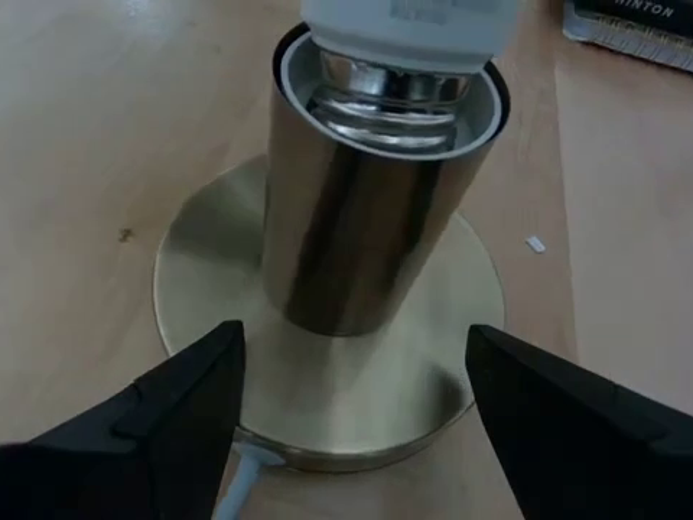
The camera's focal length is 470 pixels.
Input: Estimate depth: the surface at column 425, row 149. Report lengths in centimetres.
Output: 7.9
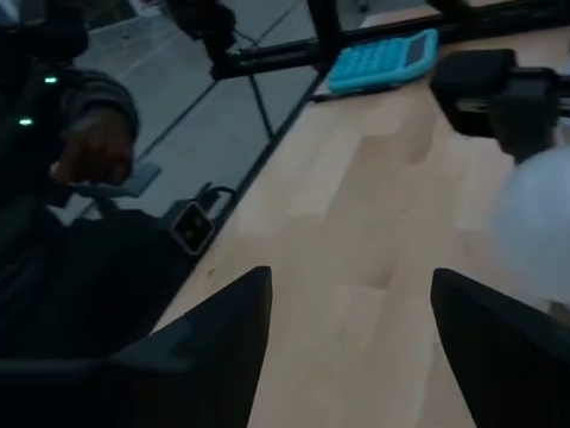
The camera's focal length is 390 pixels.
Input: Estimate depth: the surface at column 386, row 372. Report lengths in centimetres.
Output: 25.4
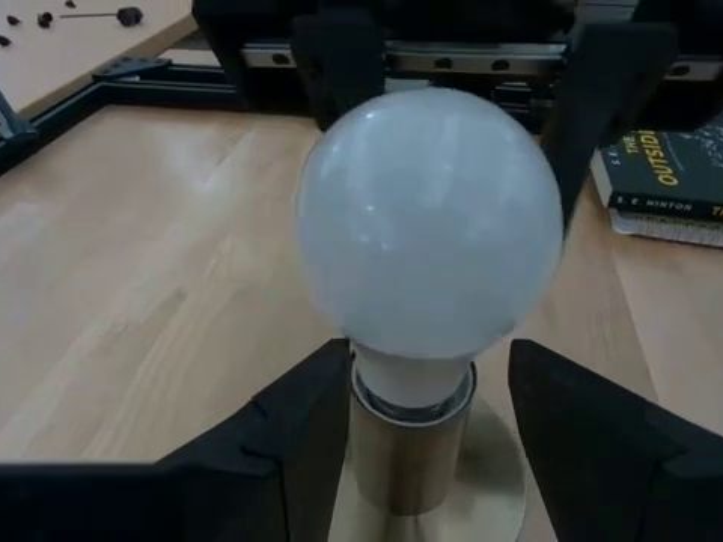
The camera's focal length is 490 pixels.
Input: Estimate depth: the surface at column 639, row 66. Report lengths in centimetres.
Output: 12.6
